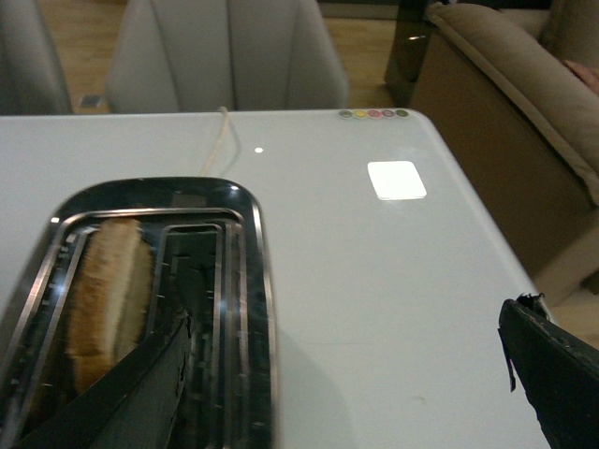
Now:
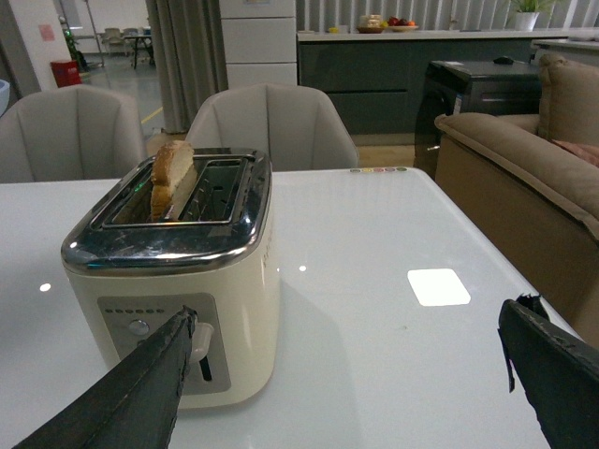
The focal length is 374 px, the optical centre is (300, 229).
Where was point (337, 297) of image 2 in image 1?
[338, 346]
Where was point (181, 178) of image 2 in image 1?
[122, 297]
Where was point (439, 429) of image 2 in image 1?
out of view
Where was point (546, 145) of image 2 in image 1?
[557, 69]
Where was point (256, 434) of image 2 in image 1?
out of view
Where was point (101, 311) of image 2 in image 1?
out of view
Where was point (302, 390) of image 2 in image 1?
out of view
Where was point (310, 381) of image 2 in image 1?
out of view
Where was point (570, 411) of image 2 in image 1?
on the gripper
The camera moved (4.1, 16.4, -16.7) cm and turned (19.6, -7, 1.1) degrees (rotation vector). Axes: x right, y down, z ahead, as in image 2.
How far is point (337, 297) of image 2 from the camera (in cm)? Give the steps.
Same point in image 1: (338, 346)
Lens distortion: small
Corrected for the turn = (338, 346) rotated by (-19.6, 7, -1.1) degrees = (402, 514)
Shift in y = 514 − 297 = 217 px
Pixels from centre = 514 − 229 = 285 px
Depth = (focal length × move down − pixels from centre × move ahead) ÷ shift = (374 × 16.4 − 285 × (-16.7)) ÷ 217 = (6133.6 − (-4759.5)) ÷ 217 = 10893.1 ÷ 217 = 50.2 cm
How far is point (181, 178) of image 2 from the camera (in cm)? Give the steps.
Same point in image 1: (122, 297)
Lens distortion: small
Corrected for the turn = (122, 297) rotated by (-19.6, 7, -1.1) degrees = (159, 440)
Shift in y = 440 − 178 = 262 px
Pixels from centre = 440 − 229 = 211 px
Depth = (focal length × move down − pixels from centre × move ahead) ÷ shift = (374 × 16.4 − 211 × (-16.7)) ÷ 262 = (6133.6 − (-3523.7)) ÷ 262 = 9657.3 ÷ 262 = 36.9 cm
